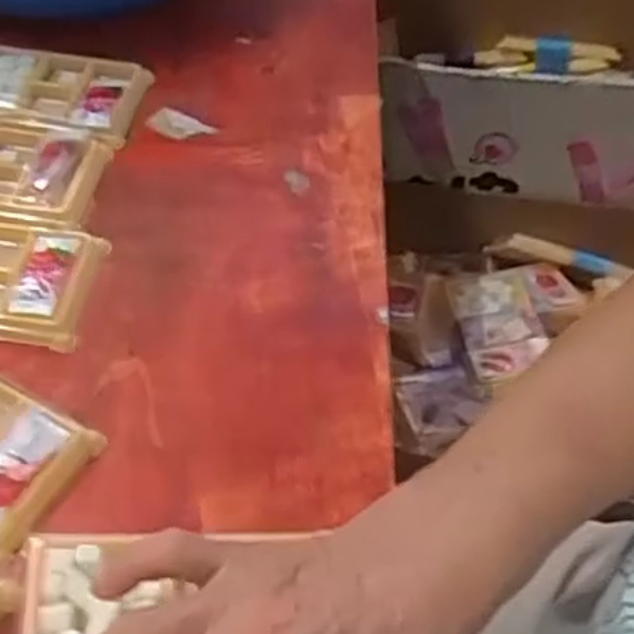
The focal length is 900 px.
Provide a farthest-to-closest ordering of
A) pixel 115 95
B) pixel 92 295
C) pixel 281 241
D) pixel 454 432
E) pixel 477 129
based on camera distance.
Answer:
pixel 477 129, pixel 454 432, pixel 115 95, pixel 281 241, pixel 92 295

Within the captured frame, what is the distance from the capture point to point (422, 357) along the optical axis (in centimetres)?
84.1

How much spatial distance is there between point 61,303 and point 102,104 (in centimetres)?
16.4

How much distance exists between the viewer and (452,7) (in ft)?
3.718

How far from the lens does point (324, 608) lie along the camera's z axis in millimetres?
306

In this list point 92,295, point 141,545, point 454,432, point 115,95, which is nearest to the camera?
point 141,545

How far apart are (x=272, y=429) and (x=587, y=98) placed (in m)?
0.541

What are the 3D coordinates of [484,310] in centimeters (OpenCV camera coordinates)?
(14.6, -0.6, 85.3)

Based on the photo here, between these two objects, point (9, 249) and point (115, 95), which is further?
point (115, 95)

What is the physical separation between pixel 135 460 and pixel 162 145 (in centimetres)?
23.1

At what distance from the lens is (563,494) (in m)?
0.354

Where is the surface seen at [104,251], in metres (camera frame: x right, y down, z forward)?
(-0.121, -0.038, 0.496)

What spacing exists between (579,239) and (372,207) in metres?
0.471

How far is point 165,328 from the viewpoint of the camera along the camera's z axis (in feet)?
1.546

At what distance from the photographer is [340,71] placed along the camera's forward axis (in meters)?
0.640

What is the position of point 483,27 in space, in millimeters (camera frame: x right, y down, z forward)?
(196, -357, 1155)

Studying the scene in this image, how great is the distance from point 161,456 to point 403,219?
0.560 m

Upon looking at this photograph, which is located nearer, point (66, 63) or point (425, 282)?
point (66, 63)

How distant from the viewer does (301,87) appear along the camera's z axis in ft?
2.028

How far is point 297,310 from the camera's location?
0.492 meters

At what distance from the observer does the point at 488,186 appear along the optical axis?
923 millimetres

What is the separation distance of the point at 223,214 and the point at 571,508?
0.265m
